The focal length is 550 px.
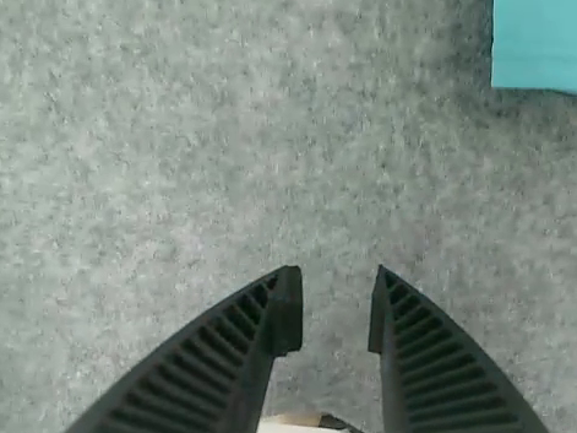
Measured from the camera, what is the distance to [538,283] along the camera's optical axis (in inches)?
9.56

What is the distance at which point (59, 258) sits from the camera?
0.850 ft

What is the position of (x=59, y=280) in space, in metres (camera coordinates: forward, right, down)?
(0.260, -0.102, 0.028)

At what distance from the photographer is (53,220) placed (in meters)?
0.257

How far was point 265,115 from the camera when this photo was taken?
0.244 m

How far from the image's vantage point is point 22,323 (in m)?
0.264

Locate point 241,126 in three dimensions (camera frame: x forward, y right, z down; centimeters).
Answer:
(24.5, -2.0, -4.0)

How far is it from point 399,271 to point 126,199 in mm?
126

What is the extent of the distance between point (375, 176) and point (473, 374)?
0.154 metres

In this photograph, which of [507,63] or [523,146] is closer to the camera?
[507,63]

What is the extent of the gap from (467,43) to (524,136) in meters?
0.048

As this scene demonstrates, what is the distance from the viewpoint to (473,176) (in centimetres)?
24.0

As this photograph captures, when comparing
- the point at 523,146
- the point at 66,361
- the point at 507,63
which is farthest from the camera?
the point at 66,361

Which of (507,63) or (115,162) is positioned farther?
(115,162)

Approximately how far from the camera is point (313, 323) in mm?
249

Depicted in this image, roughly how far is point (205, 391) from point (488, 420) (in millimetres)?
45

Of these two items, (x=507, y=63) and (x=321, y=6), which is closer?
(x=507, y=63)

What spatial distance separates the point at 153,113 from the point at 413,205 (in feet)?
0.399

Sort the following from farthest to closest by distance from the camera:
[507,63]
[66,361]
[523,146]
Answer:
[66,361]
[523,146]
[507,63]

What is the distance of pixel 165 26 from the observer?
0.797 ft

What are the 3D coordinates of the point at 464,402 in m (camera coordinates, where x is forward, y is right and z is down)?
(0.088, 0.028, 0.030)

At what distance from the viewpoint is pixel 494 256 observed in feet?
0.797

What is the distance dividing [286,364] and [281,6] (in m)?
0.158
